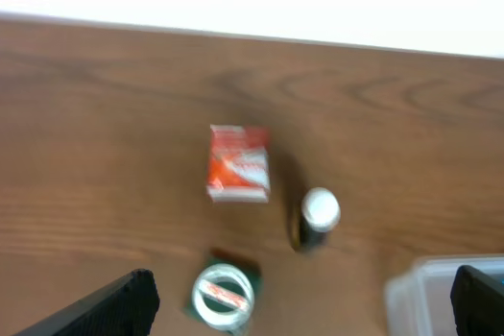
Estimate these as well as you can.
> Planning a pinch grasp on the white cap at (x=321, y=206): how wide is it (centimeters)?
3.7 centimeters
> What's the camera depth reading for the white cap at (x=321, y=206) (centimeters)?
28.0 centimeters
